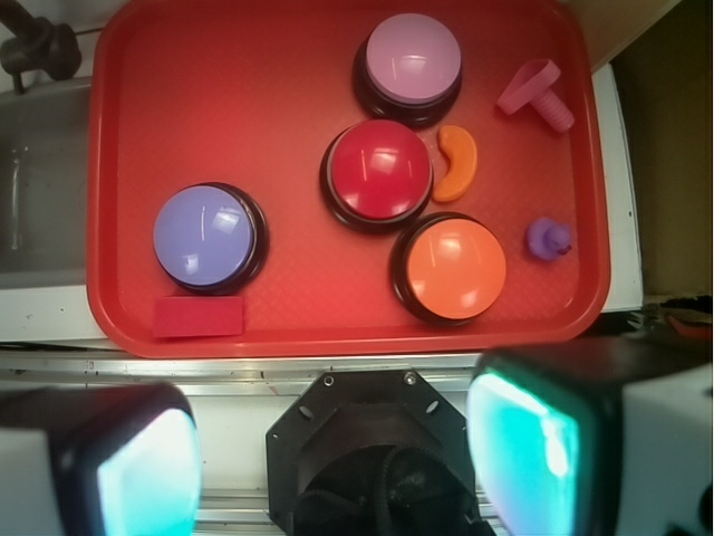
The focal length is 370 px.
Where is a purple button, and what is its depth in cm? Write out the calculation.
Location: (206, 235)
Endpoints: (205, 184), (205, 290)
Size in pixels = 290 − 184 = 106 px
True size ≈ 7.8 cm
Distance from the camera = focal length × true size ÷ size in pixels = 370 × 7.8 ÷ 106 = 27.2 cm
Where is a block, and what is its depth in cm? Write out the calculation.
Location: (199, 316)
Endpoints: (155, 317), (242, 317)
Size in pixels = 242 − 155 = 87 px
True size ≈ 6.7 cm
Distance from the camera = focal length × true size ÷ size in pixels = 370 × 6.7 ÷ 87 = 28.5 cm
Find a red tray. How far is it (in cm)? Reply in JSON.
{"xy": [302, 101], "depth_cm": 30.2}
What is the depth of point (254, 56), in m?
0.303
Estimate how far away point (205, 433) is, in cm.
28.6
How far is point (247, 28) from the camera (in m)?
0.304
